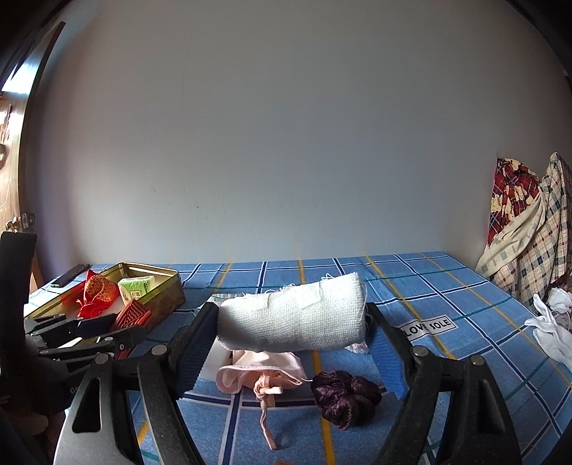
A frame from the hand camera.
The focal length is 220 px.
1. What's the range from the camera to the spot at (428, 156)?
Around 430 mm
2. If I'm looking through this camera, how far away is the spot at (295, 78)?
Around 378 mm
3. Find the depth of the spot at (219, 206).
Around 464 mm
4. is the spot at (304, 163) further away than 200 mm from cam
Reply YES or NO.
YES
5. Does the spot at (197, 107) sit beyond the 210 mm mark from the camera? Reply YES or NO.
YES
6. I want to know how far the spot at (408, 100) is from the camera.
Around 386 mm
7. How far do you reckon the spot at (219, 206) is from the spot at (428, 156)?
Around 518 mm
